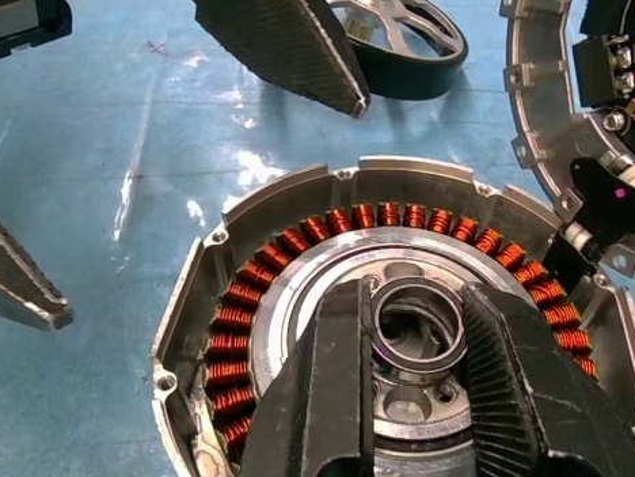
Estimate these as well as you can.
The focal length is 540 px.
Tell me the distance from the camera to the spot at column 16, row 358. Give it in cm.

12.3 centimeters

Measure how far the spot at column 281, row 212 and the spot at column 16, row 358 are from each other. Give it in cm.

6.8 centimeters

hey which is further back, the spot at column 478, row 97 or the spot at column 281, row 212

the spot at column 478, row 97

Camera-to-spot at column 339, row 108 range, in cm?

11.8 centimeters

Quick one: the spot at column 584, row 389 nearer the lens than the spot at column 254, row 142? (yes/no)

yes

